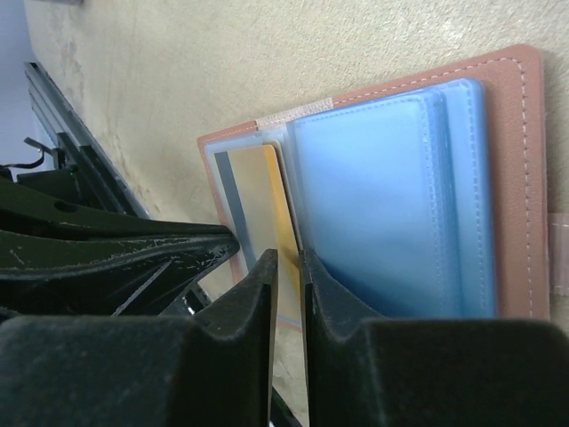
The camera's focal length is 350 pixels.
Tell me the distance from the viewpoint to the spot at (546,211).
roughly 85 millimeters
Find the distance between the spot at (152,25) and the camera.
roughly 217 millimeters
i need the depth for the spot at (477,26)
roughly 89 millimeters
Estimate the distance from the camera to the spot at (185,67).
roughly 200 millimeters
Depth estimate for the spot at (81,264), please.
roughly 136 millimeters
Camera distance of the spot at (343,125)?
roughly 113 millimeters
